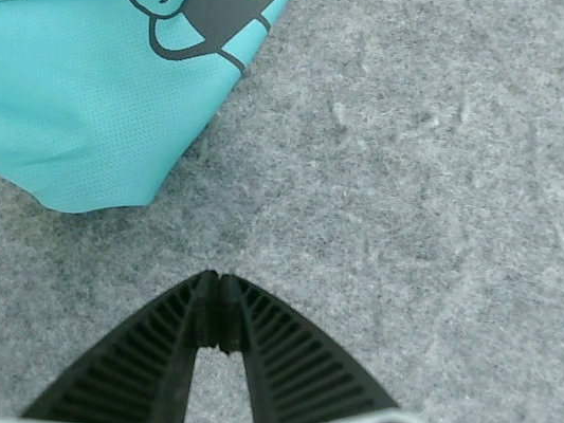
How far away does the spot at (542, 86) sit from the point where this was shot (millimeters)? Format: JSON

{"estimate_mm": 211}

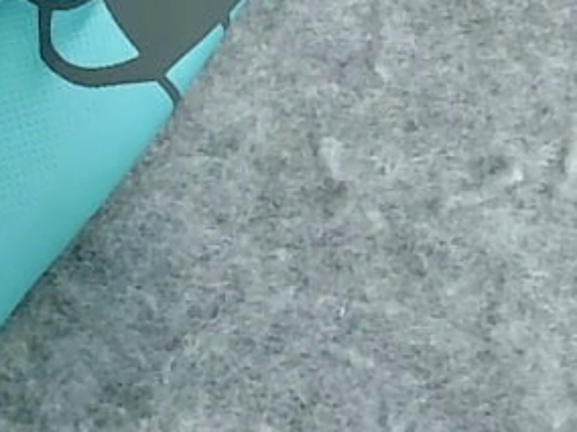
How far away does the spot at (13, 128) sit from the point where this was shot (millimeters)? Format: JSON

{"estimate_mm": 157}

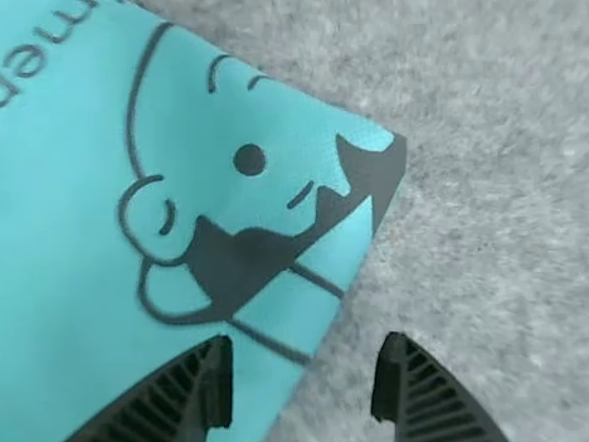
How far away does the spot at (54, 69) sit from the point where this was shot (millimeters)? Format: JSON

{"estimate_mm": 185}

